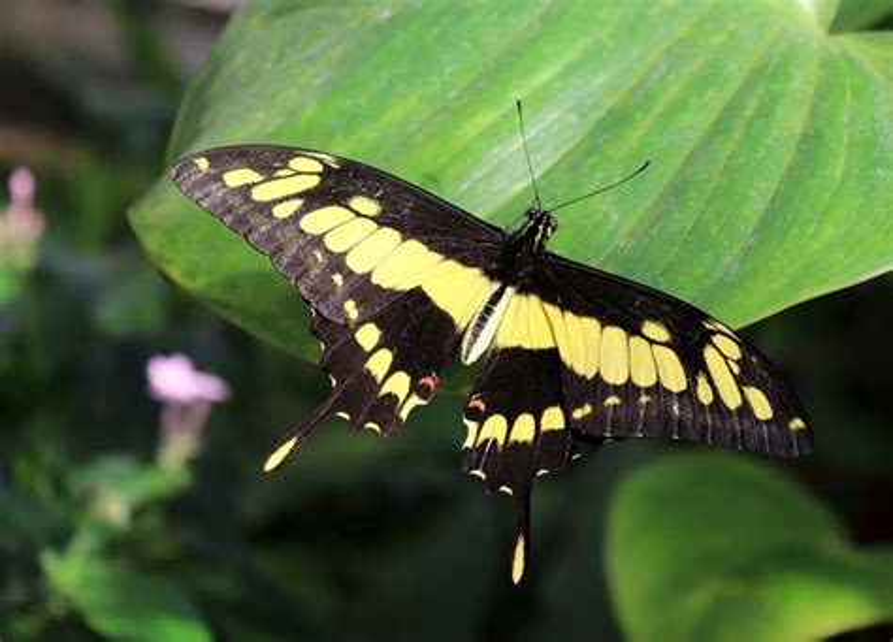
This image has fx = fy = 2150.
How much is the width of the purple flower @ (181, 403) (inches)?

0.6 inches or so.

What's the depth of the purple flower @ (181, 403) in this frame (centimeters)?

It's roughly 50.0 centimeters from the lens.

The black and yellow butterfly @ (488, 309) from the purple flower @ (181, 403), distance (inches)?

5.8 inches

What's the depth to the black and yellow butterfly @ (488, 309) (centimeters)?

Around 37.3 centimeters.

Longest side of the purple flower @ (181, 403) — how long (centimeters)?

2.4 centimeters or so.

